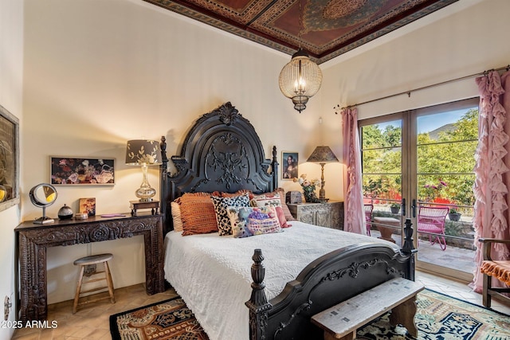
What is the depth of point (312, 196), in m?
4.44
